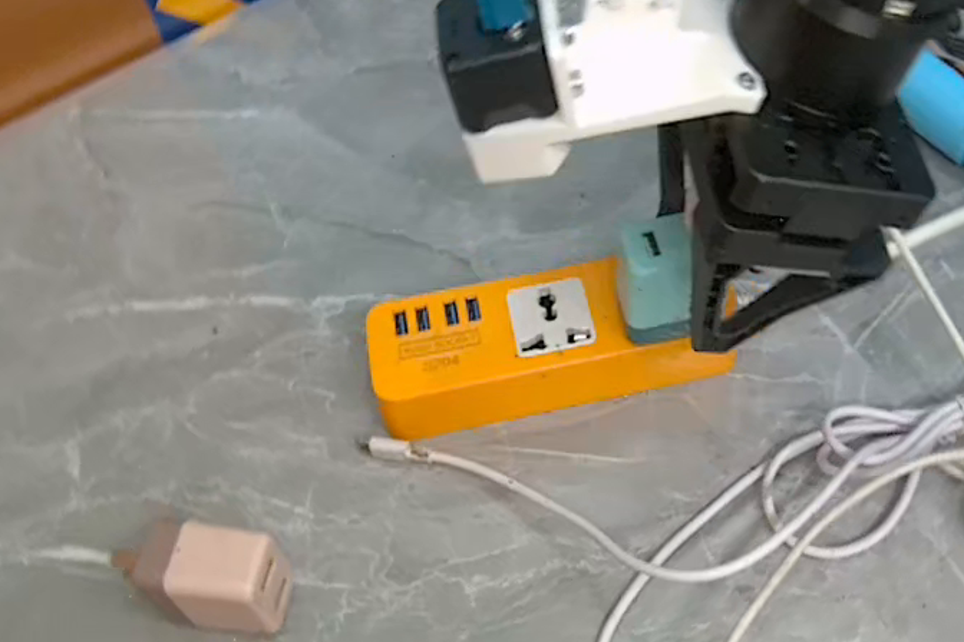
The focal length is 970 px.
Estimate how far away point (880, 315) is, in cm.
44.8
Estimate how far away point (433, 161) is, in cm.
50.1
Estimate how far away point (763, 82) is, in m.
0.289
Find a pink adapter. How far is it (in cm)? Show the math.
Pixel: (210, 576)
Edges: (191, 626), (211, 525)
Apparent span = √((211 - 191)² + (626 - 525)²) = 103 px
True span ≈ 3.7 cm
Distance from the camera = focal length · true span / apparent span = 970 · 3.7 / 103 = 34.8 cm
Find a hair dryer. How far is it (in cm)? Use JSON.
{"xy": [957, 116], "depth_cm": 47.8}
